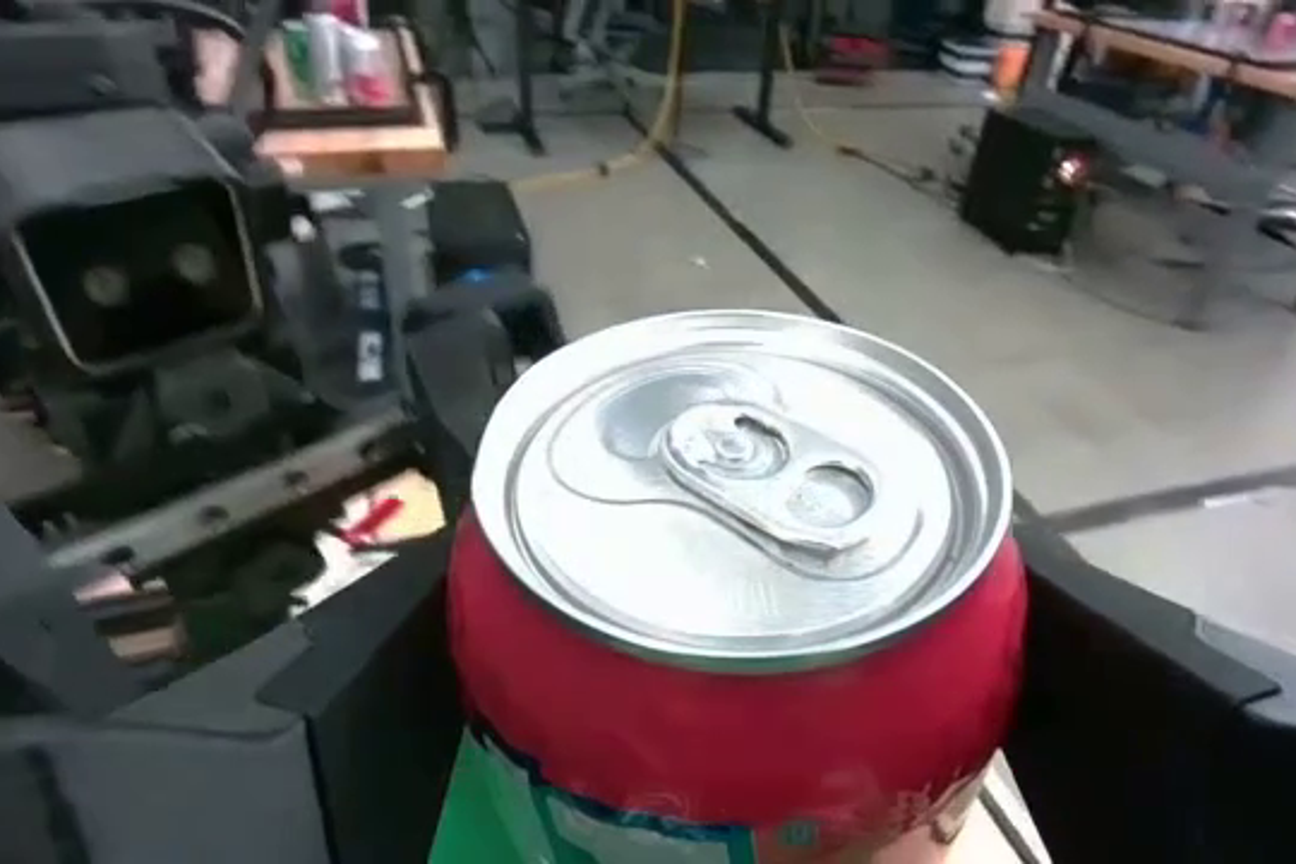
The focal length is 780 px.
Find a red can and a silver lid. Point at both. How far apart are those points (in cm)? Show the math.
Red can: at (740, 574), depth ≈ 7.0 cm
Silver lid: at (740, 493), depth ≈ 7.6 cm
Gap in the image plane ≈ 0.7 cm
Depth gap = 7.6 - 7.0 = 0.6 cm
Total distance = √(gap in the image plane² + depth gap²) = √(0.7² + 0.6²) = 0.9 cm
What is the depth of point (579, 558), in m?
0.071
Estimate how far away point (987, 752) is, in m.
0.078
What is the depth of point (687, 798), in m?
0.066
